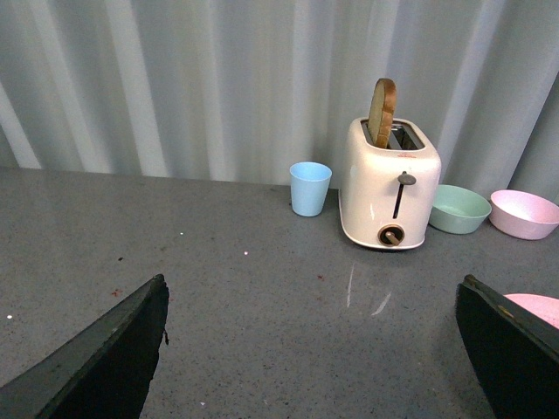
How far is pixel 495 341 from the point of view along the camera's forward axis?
3.27 inches

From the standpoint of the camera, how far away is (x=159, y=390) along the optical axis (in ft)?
1.180

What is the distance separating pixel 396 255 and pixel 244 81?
1.417 ft

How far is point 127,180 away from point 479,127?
753mm

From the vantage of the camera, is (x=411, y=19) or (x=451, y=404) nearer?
(x=451, y=404)

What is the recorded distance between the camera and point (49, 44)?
637 mm

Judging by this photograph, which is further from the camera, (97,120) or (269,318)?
(97,120)

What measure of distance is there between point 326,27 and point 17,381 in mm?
672

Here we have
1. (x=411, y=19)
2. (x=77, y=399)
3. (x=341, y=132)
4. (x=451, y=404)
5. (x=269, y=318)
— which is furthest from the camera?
(x=341, y=132)

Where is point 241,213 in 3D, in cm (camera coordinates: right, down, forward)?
(-7.2, -0.2, 66.9)

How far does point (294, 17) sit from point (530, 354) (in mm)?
619

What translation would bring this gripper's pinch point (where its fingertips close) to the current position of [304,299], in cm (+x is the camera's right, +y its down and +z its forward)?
(2.5, 9.5, 37.4)

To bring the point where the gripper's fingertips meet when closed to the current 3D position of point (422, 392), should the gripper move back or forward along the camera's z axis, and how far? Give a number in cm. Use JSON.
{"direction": "forward", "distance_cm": 26.0}

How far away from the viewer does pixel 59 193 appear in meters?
0.726

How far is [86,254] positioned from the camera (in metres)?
0.550

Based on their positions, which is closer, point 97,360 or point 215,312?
point 97,360

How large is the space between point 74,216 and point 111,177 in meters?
0.171

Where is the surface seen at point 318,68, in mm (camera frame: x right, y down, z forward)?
(73, -272, 647)

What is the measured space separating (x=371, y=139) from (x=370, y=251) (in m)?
0.187

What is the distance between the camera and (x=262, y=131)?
0.734m

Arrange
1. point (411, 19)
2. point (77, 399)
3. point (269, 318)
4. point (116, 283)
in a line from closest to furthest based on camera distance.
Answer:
point (77, 399), point (269, 318), point (116, 283), point (411, 19)

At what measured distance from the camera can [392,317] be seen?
1.481ft

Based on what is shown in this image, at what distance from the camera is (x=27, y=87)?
0.718m

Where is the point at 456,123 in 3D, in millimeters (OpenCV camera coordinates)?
(335, -173, 655)

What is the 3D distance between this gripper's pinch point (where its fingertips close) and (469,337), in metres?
0.044

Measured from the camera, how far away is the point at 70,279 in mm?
498

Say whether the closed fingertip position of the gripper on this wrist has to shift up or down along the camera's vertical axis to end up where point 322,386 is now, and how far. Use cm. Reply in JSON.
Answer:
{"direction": "down", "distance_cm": 16.0}
